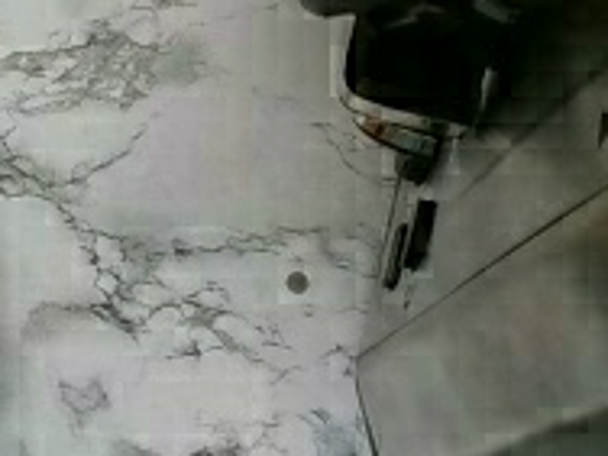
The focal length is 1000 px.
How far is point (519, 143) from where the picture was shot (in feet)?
0.552

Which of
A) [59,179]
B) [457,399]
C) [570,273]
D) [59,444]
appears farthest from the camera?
[59,179]

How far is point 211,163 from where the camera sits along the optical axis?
0.277 metres

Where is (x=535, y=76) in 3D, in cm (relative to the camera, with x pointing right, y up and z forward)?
(3.8, 2.5, 16.7)

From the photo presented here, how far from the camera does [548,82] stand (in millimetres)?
161

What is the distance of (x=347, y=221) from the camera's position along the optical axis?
0.915ft

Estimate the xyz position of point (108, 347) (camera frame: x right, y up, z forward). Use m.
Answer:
(-0.050, -0.031, 0.255)

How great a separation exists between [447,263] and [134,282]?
10.1 cm

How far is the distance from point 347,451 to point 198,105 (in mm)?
104

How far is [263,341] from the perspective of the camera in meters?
0.263

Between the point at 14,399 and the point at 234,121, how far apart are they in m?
0.097

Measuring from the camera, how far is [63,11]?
0.283 m

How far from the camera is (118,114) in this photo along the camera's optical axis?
27.6cm

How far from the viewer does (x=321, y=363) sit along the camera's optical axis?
10.41 inches

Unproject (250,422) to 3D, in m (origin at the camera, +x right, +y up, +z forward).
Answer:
(-0.014, -0.050, 0.256)

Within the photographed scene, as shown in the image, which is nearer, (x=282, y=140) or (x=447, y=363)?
(x=447, y=363)

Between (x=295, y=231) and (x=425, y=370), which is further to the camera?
(x=295, y=231)

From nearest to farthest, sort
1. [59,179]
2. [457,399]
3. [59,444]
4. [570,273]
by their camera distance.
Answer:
[570,273], [457,399], [59,444], [59,179]

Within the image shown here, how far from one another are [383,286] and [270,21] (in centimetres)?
9.9

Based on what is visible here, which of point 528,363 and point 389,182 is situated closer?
point 528,363

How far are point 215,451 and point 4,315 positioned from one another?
0.064m

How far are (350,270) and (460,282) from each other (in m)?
0.095

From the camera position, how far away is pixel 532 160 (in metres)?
0.161
